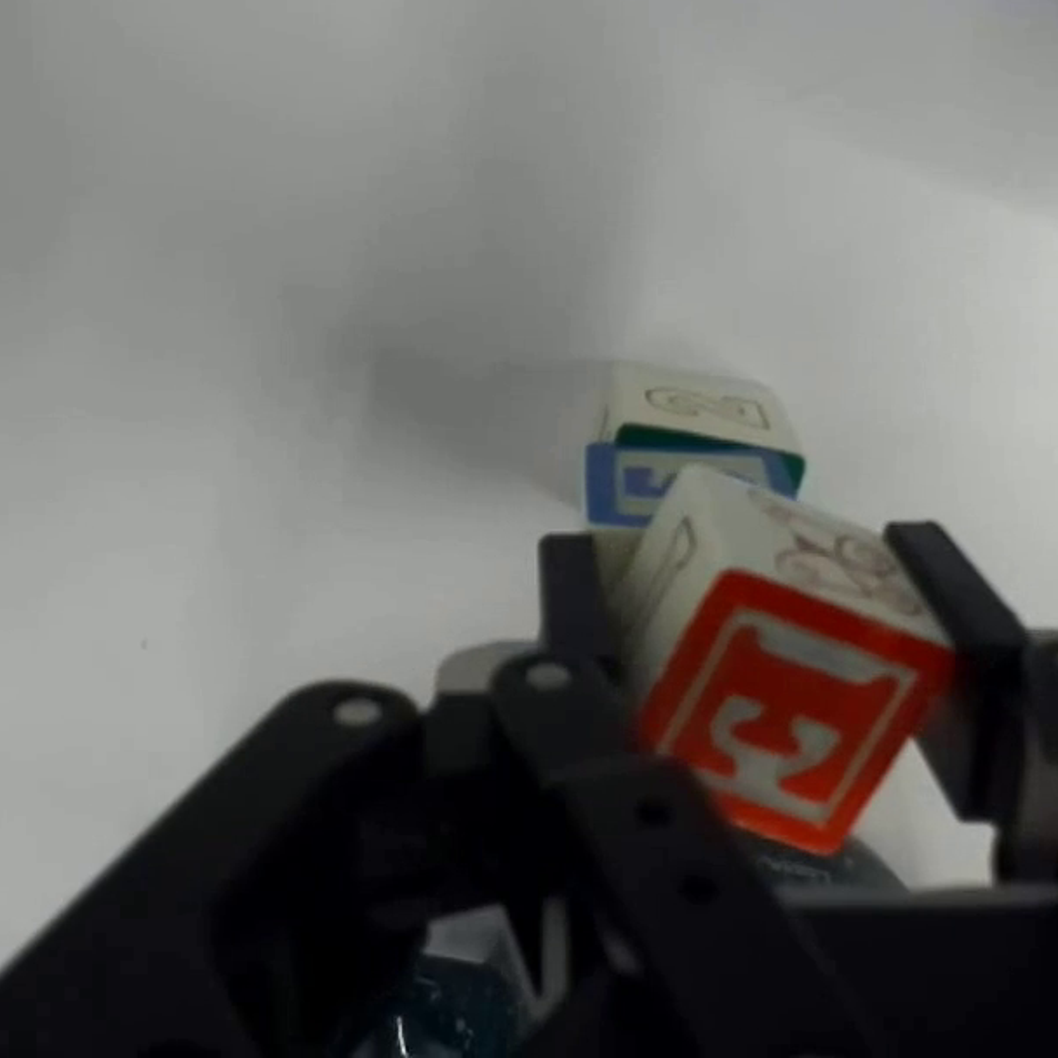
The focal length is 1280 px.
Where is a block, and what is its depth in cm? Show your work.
Location: (790, 676)
Edges: (639, 568), (905, 746)
Size in the image = √((905 − 639)² + (746 − 568)²) = 320 px
Actual size ≈ 3.6 cm
Depth = focal length × actual size / size in the image = 1280 × 3.6 / 320 = 14.4 cm
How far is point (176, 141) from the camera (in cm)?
21.1
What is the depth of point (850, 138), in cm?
20.8
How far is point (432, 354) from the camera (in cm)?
22.4
